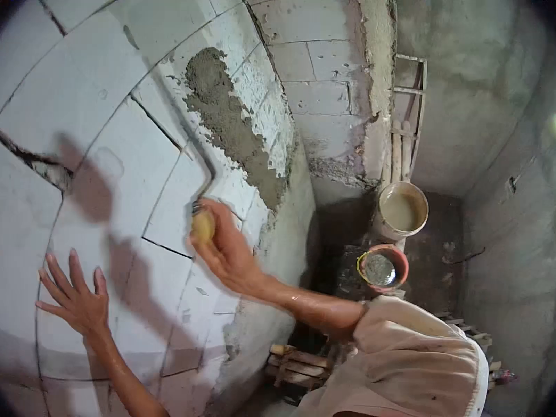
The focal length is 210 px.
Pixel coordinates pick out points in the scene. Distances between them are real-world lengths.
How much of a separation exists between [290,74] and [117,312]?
1.04 meters

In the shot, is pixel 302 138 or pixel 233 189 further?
pixel 302 138

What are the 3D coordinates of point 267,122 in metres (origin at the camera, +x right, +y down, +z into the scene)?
(-0.044, -0.365, 0.860)

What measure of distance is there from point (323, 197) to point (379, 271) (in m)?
0.81

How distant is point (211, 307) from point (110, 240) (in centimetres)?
47.2

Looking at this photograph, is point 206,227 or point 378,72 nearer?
point 206,227

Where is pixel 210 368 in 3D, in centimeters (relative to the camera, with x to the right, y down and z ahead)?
(-28.7, 68.2, 69.3)

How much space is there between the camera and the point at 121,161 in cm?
31.7

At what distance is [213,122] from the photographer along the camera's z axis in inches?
21.31

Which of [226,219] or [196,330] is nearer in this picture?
[226,219]

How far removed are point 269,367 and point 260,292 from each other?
1.58 m

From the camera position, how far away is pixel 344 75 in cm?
73.7

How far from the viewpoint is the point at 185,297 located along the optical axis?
54.9 cm

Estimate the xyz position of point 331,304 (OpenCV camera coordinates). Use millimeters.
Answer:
(88, 157, 316)

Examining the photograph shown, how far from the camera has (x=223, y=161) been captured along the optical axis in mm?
628

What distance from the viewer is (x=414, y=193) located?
1092 millimetres

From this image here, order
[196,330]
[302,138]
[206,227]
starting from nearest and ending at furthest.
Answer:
[206,227]
[196,330]
[302,138]

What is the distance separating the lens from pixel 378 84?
2.283ft

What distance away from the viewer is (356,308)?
1.065 ft

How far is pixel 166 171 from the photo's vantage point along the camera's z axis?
1.417 feet

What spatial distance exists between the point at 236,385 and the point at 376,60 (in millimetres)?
1701

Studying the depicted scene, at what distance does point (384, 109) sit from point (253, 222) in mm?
780

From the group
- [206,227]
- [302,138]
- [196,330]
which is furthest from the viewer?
[302,138]
